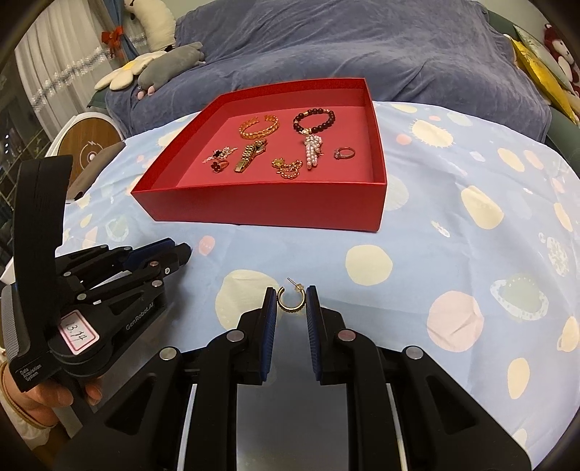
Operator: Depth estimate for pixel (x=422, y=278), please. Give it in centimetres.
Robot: About 13.9cm
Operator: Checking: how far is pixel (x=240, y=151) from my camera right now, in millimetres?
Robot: About 271mm
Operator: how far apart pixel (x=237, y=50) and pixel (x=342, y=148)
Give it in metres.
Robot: About 1.177m
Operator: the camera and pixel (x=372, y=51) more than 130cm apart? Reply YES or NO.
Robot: NO
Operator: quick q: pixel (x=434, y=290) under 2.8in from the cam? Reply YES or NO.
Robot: NO
